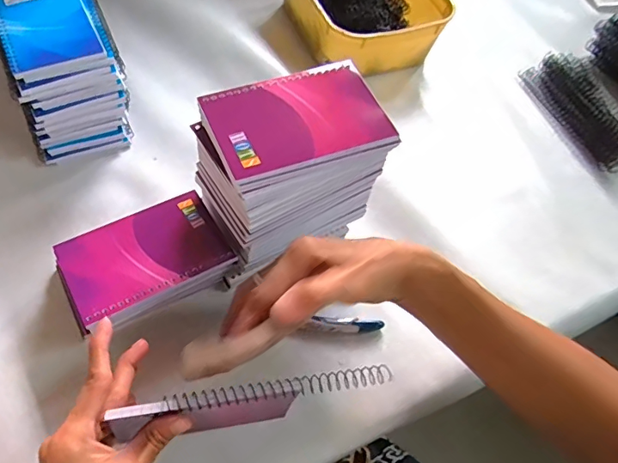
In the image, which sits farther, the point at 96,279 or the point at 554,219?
the point at 554,219

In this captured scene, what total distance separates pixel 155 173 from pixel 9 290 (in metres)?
0.184

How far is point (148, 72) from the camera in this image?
0.566 meters

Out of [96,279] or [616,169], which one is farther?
[616,169]

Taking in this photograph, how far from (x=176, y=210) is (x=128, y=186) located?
0.108m

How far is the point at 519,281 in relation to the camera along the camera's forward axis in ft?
1.656

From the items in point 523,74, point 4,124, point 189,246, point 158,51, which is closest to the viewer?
point 189,246

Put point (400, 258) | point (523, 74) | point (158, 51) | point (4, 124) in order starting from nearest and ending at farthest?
1. point (400, 258)
2. point (4, 124)
3. point (158, 51)
4. point (523, 74)

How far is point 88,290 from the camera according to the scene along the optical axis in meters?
0.352

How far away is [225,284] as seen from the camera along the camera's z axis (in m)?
0.439

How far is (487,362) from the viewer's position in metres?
0.376

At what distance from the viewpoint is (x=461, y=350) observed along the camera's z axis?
1.253 ft

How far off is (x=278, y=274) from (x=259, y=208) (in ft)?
0.170

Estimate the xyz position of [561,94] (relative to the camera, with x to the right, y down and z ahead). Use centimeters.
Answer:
(29.0, -16.0, 63.8)

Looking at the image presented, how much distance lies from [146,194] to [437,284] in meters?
0.292

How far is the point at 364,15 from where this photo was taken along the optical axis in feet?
2.026

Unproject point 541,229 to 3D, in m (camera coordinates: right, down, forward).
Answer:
(0.227, 0.000, 0.533)

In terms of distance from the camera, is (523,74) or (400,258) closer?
(400,258)

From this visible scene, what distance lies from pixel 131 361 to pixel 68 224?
0.595 feet

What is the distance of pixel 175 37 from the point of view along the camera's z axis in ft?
1.968

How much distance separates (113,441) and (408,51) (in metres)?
0.534

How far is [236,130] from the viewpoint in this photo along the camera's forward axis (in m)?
0.348

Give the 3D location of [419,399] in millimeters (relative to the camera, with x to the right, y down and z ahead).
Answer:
(88, 140, 417)
